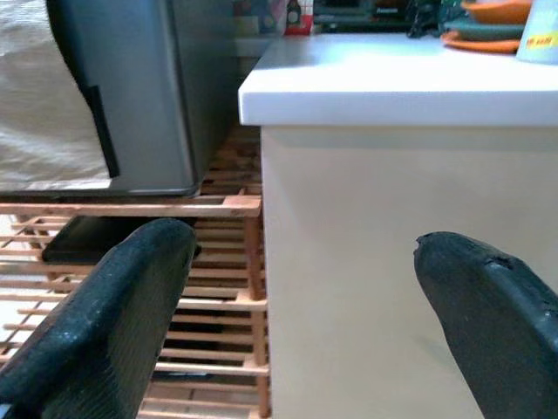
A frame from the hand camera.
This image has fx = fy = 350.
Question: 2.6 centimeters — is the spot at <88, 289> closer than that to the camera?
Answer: nope

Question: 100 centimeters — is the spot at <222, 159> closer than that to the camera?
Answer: yep

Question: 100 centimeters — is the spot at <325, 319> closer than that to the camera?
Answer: yep

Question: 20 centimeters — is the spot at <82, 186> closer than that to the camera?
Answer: nope

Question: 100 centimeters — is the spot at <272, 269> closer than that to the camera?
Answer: yep

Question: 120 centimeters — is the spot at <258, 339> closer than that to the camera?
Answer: yep

